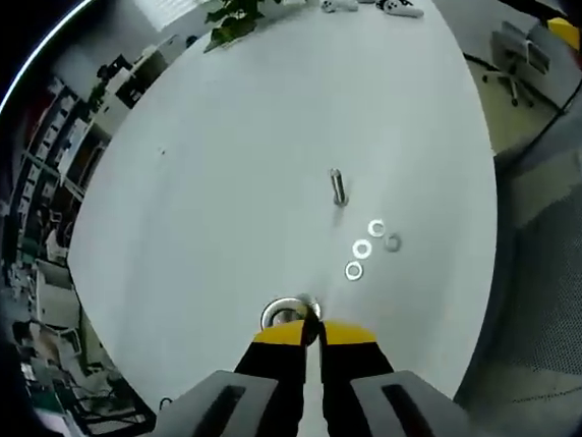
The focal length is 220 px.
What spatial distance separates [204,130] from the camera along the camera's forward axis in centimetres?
37.3

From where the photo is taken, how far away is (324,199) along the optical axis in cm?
24.8

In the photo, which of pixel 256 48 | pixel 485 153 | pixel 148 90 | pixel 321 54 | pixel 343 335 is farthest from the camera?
pixel 148 90

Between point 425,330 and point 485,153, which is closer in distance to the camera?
point 425,330

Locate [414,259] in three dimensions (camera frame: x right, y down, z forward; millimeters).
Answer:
(128, 42, 194)

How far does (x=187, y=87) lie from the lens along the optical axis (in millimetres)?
506

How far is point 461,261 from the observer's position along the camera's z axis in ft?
0.572

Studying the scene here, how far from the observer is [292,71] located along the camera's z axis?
363 mm

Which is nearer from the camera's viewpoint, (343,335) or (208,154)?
(343,335)

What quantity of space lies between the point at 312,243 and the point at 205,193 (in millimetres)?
187

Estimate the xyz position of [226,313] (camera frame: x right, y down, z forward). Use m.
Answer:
(-0.081, 0.114, 0.237)

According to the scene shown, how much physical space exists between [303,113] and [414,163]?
0.181 meters

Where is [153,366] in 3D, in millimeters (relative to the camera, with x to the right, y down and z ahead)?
(-242, 243, 243)

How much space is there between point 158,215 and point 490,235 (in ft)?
1.640

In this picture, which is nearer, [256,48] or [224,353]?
[224,353]

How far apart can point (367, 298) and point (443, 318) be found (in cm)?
8.7

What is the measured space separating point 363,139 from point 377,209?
0.102 m

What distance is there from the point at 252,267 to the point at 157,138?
444 mm

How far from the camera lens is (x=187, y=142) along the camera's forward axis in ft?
1.247

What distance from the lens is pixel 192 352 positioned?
0.232 m

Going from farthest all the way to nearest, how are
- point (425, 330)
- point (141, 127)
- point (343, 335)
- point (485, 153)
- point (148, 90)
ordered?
point (148, 90)
point (141, 127)
point (485, 153)
point (425, 330)
point (343, 335)

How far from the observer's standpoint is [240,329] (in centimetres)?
22.5

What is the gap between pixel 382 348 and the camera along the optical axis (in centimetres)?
17.4
